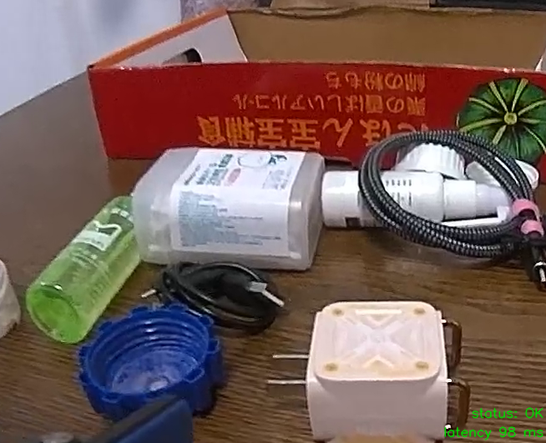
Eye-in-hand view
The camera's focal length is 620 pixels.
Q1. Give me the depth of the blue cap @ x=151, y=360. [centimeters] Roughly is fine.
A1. 23 centimetres

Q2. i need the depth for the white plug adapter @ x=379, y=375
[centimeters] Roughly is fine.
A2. 17 centimetres

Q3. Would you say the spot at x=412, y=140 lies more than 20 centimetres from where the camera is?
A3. yes

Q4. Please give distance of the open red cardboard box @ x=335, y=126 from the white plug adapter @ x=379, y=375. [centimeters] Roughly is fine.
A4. 22 centimetres

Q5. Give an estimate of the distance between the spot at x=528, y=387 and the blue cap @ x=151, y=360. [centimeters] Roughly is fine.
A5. 14 centimetres

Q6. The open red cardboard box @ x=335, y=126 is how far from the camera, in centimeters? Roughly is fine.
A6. 37 centimetres

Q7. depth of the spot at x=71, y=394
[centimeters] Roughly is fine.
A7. 23 centimetres

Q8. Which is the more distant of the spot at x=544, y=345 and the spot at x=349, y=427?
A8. the spot at x=544, y=345

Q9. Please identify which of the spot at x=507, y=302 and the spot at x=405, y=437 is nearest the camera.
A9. the spot at x=405, y=437

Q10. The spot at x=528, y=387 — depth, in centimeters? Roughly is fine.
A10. 20 centimetres

